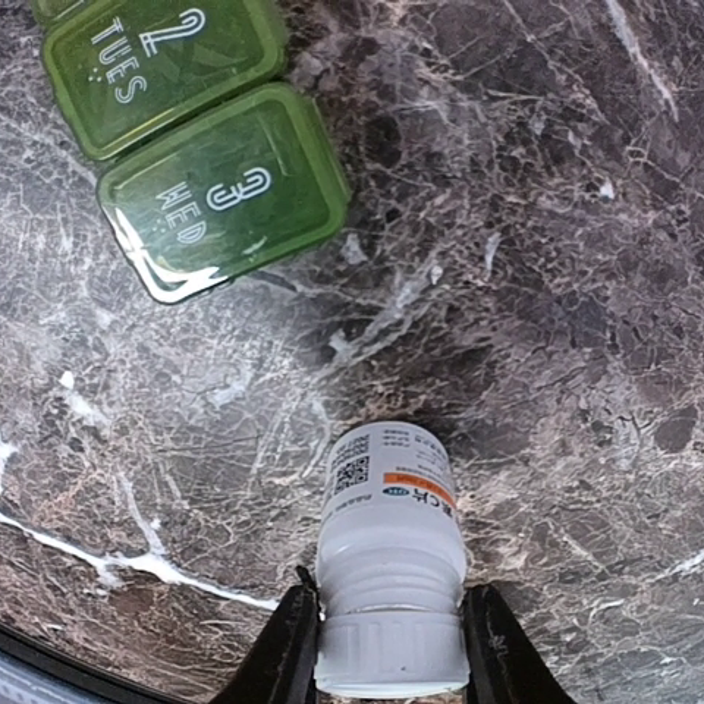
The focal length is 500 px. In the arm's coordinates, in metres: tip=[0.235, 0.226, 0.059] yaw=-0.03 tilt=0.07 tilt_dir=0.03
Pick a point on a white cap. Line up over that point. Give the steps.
White cap: at (376, 653)
Where the gripper would land: (391, 607)
Gap right in the image ≈ -0.004 m
Gap up in the image ≈ 0.004 m
Image right, in the arm's axes = (cos(yaw), sin(yaw)) = (cos(-0.03), sin(-0.03)) = (1.000, -0.030)
Image up, in the arm's axes = (-sin(yaw), cos(yaw)) = (0.030, 1.000)
Move = gap right × image right + gap up × image up = -0.004 × (1.000, -0.030) + 0.004 × (0.030, 1.000) = (-0.004, 0.004) m
Goal = tip + move = (0.235, 0.226) + (-0.004, 0.004) = (0.231, 0.230) m
Distance to move = √((-0.004)² + 0.004²) = 0.006 m
Lined up before the move (within 0.02 m)? 0.006 < 0.02, so yes
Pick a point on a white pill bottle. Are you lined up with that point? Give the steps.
White pill bottle: at (392, 549)
Where the gripper would land: (391, 607)
Gap right in the image ≈ 0.001 m
Gap up in the image ≈ 0.012 m
Image right, in the arm's axes = (cos(yaw), sin(yaw)) = (cos(-0.03), sin(-0.03)) = (1.000, -0.030)
Image up, in the arm's axes = (-sin(yaw), cos(yaw)) = (0.030, 1.000)
Move = gap right × image right + gap up × image up = 0.001 × (1.000, -0.030) + 0.012 × (0.030, 1.000) = (0.001, 0.012) m
Goal = tip + move = (0.235, 0.226) + (0.001, 0.012) = (0.236, 0.238) m
Distance to move = √(0.001² + 0.012²) = 0.012 m
Lined up (within 0.02 m)? 0.012 < 0.02, so yes
